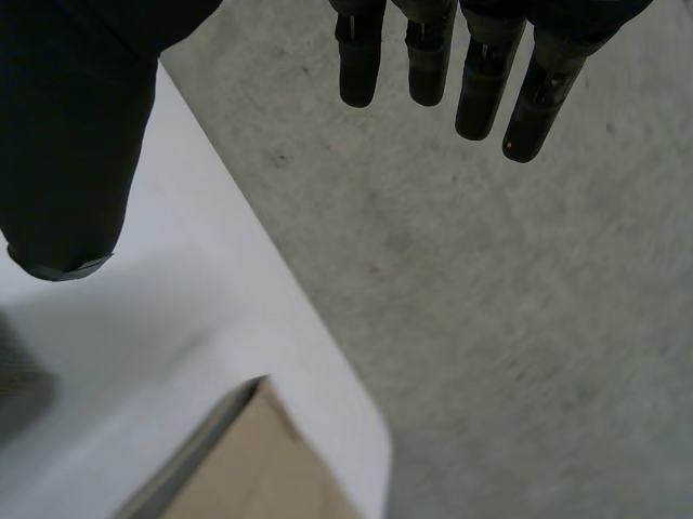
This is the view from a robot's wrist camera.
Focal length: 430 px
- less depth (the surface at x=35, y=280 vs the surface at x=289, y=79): The surface at x=35, y=280
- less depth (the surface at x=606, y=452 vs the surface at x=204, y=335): The surface at x=204, y=335
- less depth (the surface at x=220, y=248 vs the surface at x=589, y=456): The surface at x=220, y=248
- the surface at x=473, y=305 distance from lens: 0.584 m
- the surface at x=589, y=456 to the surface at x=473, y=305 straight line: 0.278 m
